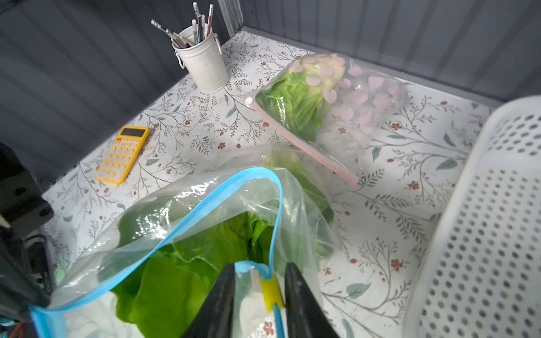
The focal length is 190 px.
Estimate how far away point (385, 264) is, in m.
0.247
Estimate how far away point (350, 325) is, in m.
0.228
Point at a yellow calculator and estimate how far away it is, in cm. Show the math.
Location: (121, 156)
Edge pixels: (107, 181), (136, 126)
Size in pixels = √((136 − 107)² + (181 − 126)²) = 62 px
True size ≈ 13.7 cm
Distance = focal length × true size ÷ size in pixels = 190 × 13.7 ÷ 62 = 42.0 cm
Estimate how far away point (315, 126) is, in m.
0.301
